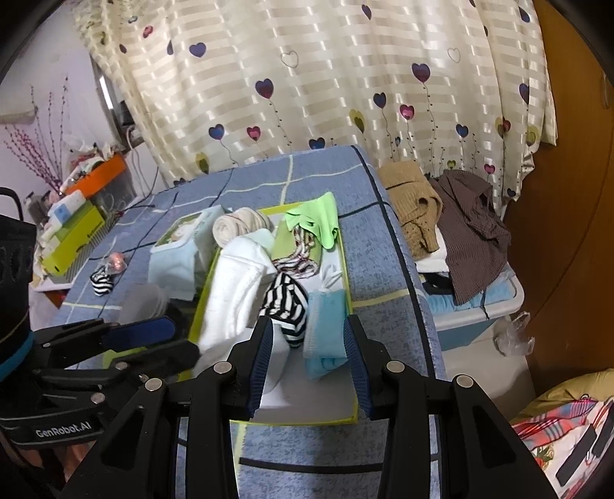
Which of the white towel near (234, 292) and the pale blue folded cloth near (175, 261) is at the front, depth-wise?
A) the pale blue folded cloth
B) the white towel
B
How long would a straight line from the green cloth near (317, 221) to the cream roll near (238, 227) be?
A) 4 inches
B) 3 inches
A
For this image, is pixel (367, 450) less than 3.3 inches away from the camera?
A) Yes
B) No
B
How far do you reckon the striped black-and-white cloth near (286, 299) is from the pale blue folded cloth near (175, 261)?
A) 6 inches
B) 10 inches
A
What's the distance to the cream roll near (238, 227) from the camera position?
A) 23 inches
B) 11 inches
B
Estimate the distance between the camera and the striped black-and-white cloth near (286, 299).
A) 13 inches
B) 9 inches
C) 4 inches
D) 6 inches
B
